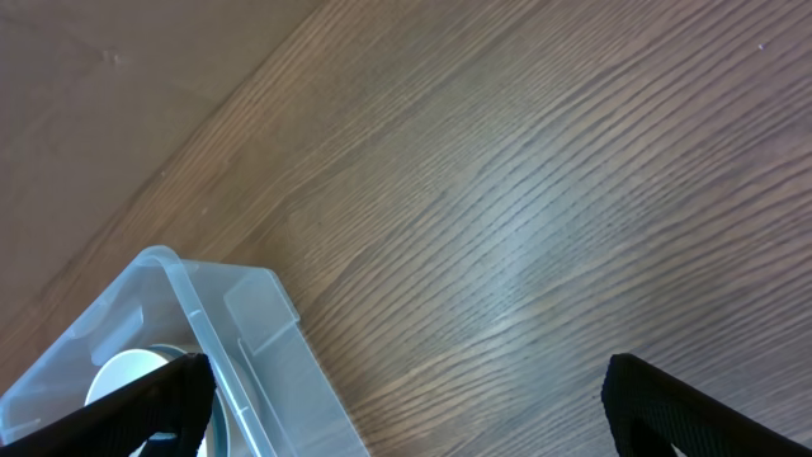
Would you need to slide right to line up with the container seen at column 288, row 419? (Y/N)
N
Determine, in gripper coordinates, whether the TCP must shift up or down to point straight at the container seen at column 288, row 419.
down
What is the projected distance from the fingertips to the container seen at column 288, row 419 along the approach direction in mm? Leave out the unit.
233
